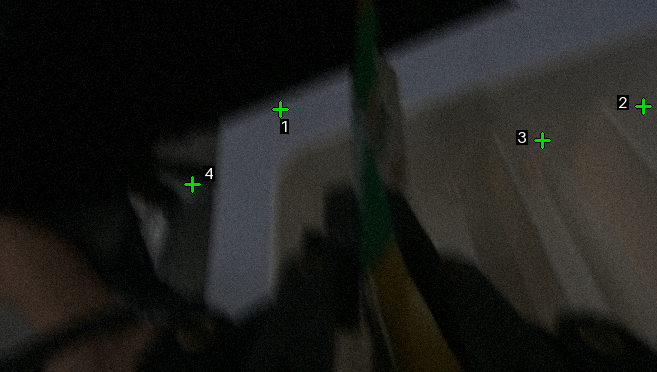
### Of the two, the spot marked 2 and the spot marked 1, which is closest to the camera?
spot marked 2

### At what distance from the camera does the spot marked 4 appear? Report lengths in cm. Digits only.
144.2

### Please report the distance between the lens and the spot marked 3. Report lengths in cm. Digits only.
19.7

